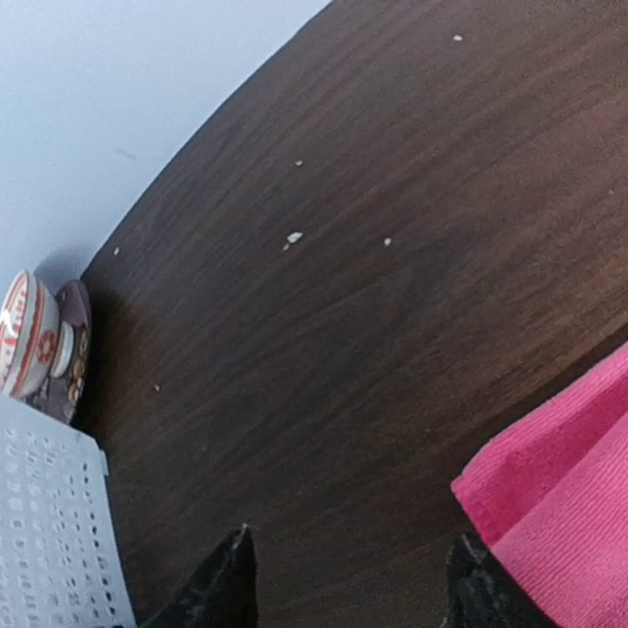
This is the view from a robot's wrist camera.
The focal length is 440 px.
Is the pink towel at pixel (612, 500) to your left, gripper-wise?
no
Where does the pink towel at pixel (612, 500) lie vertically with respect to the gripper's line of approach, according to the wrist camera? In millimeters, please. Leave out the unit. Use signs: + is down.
-8
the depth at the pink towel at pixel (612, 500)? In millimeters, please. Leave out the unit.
93
